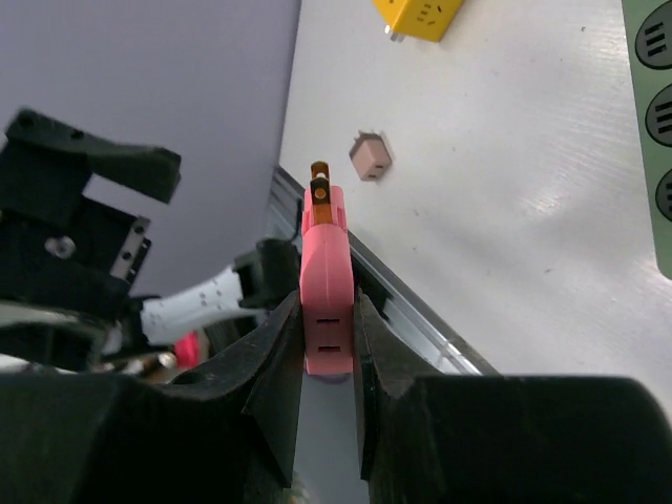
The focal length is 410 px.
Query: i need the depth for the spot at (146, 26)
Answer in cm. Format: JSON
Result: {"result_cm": 58.6}
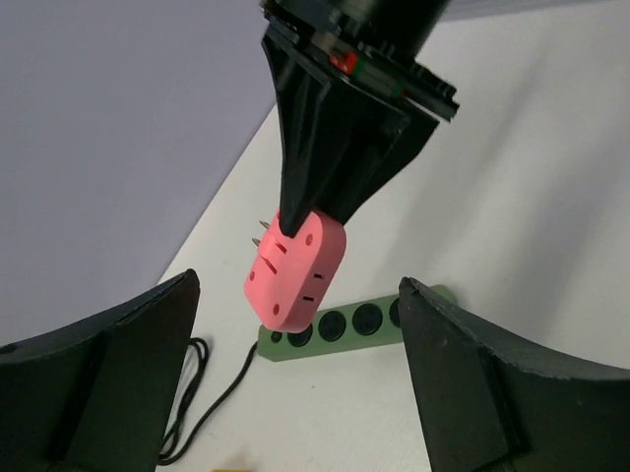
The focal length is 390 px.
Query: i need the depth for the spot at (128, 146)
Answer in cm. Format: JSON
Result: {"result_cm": 62.9}
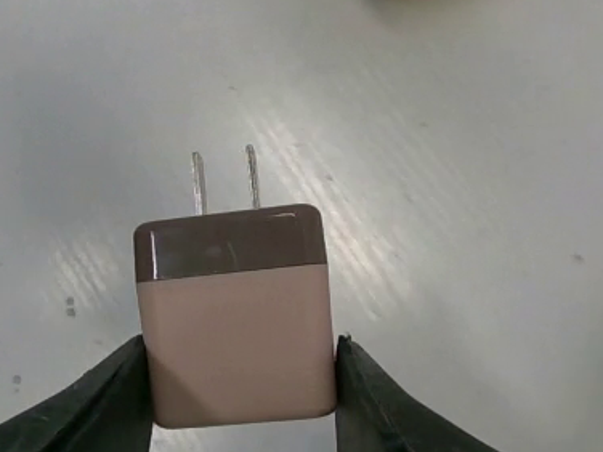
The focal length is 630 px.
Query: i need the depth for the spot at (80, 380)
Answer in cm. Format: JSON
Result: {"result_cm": 11.2}
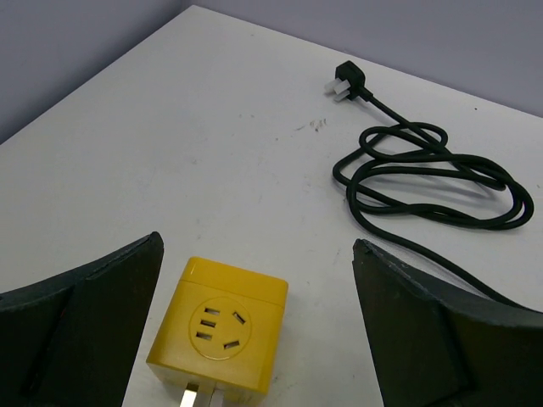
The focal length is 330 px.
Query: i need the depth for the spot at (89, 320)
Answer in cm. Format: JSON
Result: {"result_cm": 9.1}
